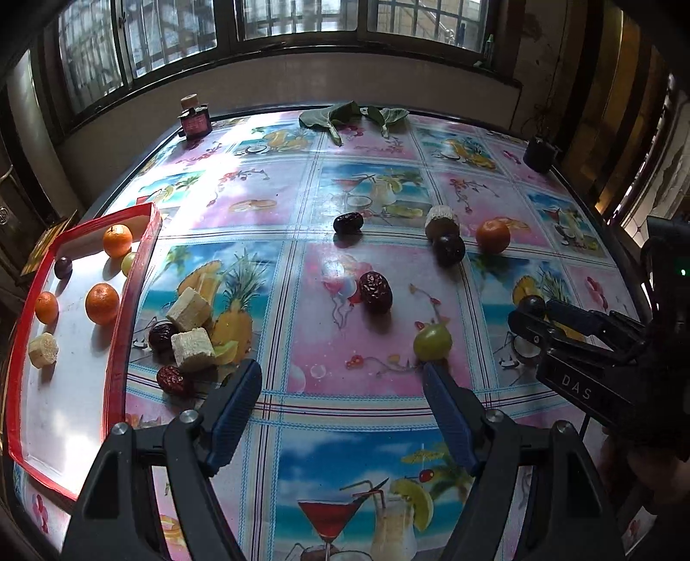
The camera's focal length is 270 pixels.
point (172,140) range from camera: 411 millimeters
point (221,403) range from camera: 80 millimeters
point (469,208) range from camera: 266 millimeters
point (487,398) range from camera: 152 millimeters
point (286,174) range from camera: 295 millimeters
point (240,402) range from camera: 87 millimeters
